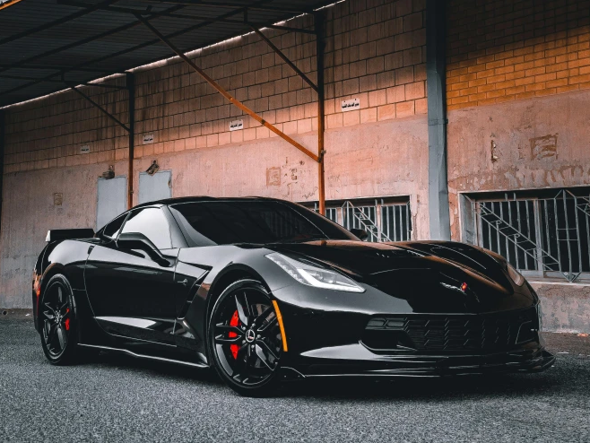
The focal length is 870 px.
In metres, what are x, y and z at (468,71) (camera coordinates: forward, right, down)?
(11.08, 2.22, -1.92)

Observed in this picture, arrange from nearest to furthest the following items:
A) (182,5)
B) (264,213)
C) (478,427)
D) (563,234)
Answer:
(478,427) < (264,213) < (563,234) < (182,5)

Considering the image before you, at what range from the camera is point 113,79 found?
17.8m

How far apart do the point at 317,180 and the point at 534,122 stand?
156 inches

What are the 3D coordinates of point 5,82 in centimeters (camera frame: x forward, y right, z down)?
(1749, -587, -281)

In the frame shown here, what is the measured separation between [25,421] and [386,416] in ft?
6.36

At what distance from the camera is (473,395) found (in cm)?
513

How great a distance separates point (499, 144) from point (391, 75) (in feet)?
6.93

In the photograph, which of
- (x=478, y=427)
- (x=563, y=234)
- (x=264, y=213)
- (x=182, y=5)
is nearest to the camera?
(x=478, y=427)

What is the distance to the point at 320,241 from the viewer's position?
5784 mm

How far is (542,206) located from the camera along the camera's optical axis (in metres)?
10.4

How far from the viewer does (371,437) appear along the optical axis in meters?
4.05

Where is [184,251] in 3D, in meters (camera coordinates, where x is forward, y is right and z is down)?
(5.96, -0.76, 0.21)

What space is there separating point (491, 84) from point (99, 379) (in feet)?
21.8

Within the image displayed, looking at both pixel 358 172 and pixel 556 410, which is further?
pixel 358 172

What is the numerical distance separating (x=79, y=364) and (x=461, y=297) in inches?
145

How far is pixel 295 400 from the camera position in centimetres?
509

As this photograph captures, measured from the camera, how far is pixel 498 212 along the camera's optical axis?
10950mm

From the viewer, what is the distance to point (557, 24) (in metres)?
10.1

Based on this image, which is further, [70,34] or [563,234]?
[70,34]

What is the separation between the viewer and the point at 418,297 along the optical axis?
16.0 ft

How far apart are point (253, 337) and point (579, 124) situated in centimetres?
615

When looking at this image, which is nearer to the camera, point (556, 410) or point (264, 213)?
point (556, 410)
